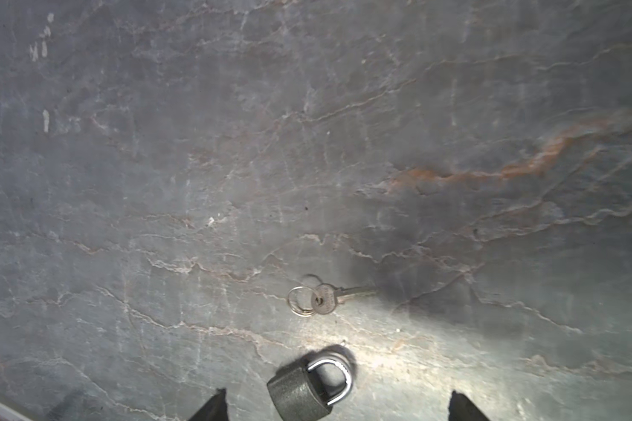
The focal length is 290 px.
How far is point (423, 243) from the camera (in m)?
0.16
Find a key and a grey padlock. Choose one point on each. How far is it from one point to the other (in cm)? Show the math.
Key: at (329, 295), depth ≈ 17.2 cm
Grey padlock: at (301, 398), depth ≈ 16.8 cm
Offset in the image plane ≈ 5.8 cm
Depth offset = 17.2 - 16.8 = 0.4 cm
Total distance = sqrt(offset in the image plane^2 + depth offset^2) = sqrt(5.8^2 + 0.4^2) = 5.8 cm
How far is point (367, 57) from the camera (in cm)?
15.7
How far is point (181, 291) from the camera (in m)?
0.20
